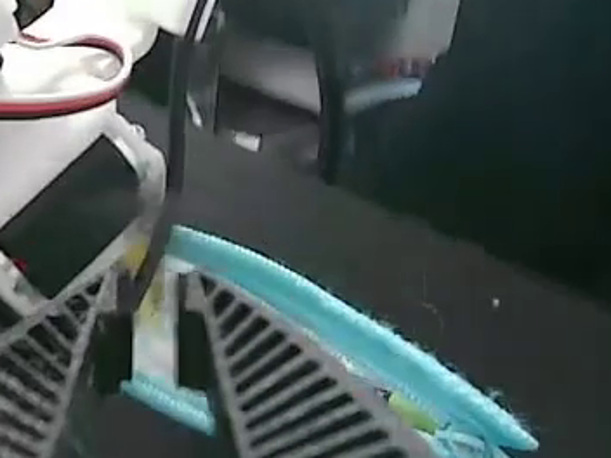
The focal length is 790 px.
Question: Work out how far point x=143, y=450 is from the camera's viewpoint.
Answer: Roughly 34.1 cm from the viewpoint.

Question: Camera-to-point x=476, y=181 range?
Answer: Depth: 77.3 cm.

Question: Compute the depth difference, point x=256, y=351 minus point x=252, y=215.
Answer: About -41.5 cm.

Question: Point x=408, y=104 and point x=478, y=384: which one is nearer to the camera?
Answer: Closer: point x=478, y=384

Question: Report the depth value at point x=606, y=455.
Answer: 37.5 cm or so.

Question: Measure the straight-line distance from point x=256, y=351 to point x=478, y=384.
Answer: My estimate is 31.4 cm.

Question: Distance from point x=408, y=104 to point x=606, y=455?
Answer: About 48.6 cm apart.

